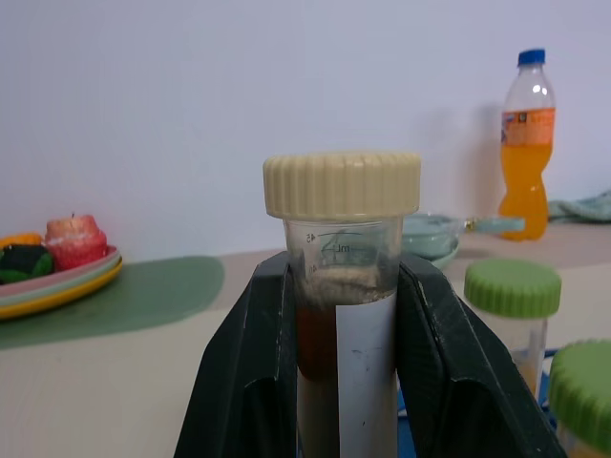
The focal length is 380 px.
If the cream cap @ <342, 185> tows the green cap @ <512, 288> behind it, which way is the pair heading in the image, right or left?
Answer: left
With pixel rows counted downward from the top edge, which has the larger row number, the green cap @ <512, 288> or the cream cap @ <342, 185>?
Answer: the green cap
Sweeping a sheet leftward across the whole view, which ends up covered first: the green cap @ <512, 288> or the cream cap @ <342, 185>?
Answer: the green cap
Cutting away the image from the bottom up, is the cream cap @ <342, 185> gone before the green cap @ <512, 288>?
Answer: no
